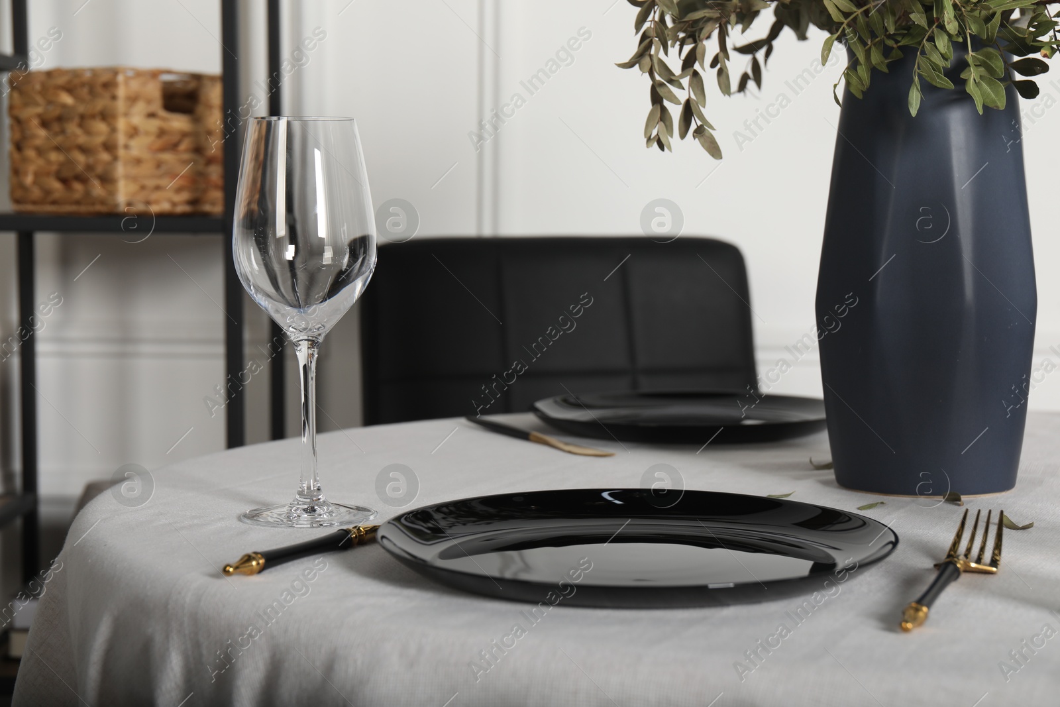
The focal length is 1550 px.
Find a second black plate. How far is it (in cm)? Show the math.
Location: (684, 417)
Edges: (533, 410), (824, 419)
Apparent span = √((824 − 533)² + (419 − 410)²) = 291 px
Actual span ≈ 24.4 cm
Depth = focal length × actual span / apparent span = 1550 × 24.4 / 291 = 130.0 cm
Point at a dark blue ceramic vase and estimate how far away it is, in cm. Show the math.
Location: (927, 293)
Edges: (909, 51), (927, 493)
Apparent span = √((927 − 909)² + (493 − 51)²) = 442 px
Actual span ≈ 28.6 cm
Depth = focal length × actual span / apparent span = 1550 × 28.6 / 442 = 100.3 cm
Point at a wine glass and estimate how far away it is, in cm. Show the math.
Location: (305, 266)
Edges: (302, 120), (309, 527)
Apparent span = √((309 − 302)² + (527 − 120)²) = 407 px
Actual span ≈ 23.5 cm
Depth = focal length × actual span / apparent span = 1550 × 23.5 / 407 = 89.5 cm
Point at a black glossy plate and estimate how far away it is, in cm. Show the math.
Location: (637, 548)
Edges: (379, 540), (892, 548)
Apparent span = √((892 − 379)² + (548 − 540)²) = 513 px
Actual span ≈ 27.4 cm
Depth = focal length × actual span / apparent span = 1550 × 27.4 / 513 = 82.8 cm
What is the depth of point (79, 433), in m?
2.293
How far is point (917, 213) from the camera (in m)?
0.995
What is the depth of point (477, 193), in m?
2.187
